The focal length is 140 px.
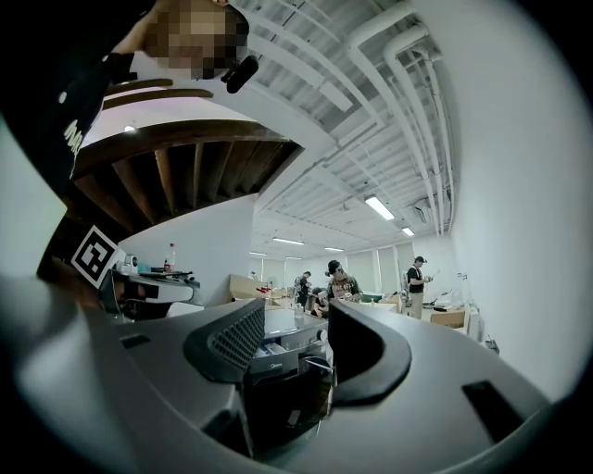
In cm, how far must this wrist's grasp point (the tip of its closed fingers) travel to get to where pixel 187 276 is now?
89.0

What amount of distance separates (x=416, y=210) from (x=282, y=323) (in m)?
3.408

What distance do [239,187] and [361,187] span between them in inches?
78.73

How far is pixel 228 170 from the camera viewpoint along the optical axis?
4.592 ft

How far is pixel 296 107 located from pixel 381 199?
226.0 centimetres

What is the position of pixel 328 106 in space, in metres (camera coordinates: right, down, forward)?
(0.293, -1.189, 1.040)

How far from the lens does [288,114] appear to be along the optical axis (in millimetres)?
929

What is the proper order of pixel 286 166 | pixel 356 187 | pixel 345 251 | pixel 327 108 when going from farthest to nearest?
pixel 345 251
pixel 356 187
pixel 286 166
pixel 327 108

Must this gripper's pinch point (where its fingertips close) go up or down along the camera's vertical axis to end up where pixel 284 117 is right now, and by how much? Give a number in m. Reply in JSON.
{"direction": "up", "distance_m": 0.999}

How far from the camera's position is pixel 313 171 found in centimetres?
168.1

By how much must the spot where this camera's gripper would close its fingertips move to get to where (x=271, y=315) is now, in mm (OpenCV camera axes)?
(-191, 566, 843)

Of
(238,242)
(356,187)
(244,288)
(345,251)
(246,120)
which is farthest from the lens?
(345,251)

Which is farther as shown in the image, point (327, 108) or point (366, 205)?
point (366, 205)

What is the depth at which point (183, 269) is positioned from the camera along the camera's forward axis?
141.6 cm

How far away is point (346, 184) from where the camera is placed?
2.129 m

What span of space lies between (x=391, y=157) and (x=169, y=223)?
298.8cm

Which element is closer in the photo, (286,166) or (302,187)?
(286,166)

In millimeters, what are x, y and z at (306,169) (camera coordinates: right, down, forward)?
(106, -756, 1595)

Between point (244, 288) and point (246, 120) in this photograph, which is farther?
point (244, 288)

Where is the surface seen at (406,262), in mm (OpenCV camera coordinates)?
(3578, 982, 3871)

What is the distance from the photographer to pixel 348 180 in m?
2.097

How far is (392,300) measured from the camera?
11.612 ft

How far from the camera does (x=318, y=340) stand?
2.289 ft

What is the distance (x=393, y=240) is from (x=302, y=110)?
15.082ft

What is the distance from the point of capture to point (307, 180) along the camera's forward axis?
214.4 cm

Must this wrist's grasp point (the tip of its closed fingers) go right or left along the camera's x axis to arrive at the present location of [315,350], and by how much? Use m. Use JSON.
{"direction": "right", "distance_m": 0.111}

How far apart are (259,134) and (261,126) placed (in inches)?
5.01
